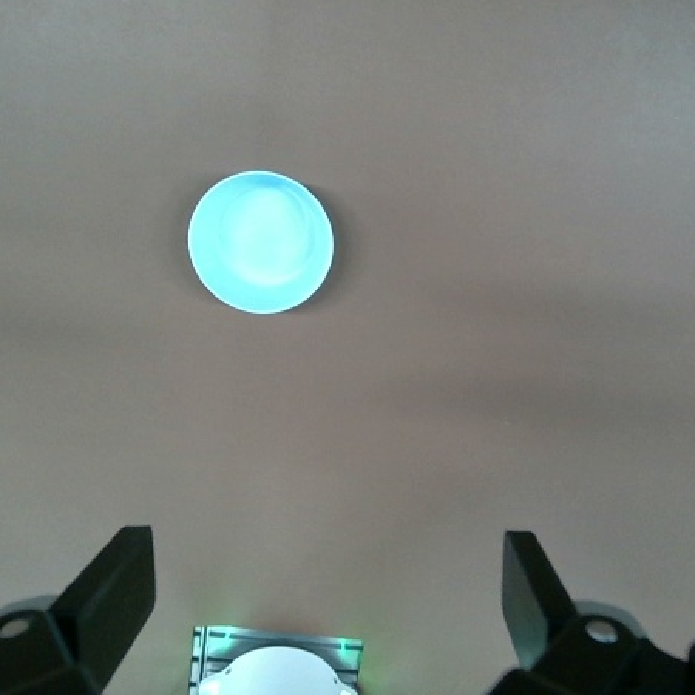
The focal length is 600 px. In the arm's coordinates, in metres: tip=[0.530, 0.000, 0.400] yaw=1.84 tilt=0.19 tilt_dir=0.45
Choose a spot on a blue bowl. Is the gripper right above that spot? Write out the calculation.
Blue bowl: pixel (260, 240)
Going straight down, the gripper lands at: (341, 262)
Error right in the image ≈ -0.072 m
Error up in the image ≈ 0.023 m
Image right, in the arm's axes = (cos(yaw), sin(yaw)) = (cos(1.84), sin(1.84)) = (-0.266, 0.964)
Image up, in the arm's axes = (-sin(yaw), cos(yaw)) = (-0.964, -0.266)
Move = error right × image right + error up × image up = -0.072 × (-0.266, 0.964) + 0.023 × (-0.964, -0.266) = (-0.003, -0.076) m
Target = tip + move = (0.530, 0.000) + (-0.003, -0.076) = (0.527, -0.076) m
Distance to move = √((-0.003)² + (-0.076)²) = 0.076 m
Lined up (within 0.02 m)? 0.076 ≥ 0.02, so no
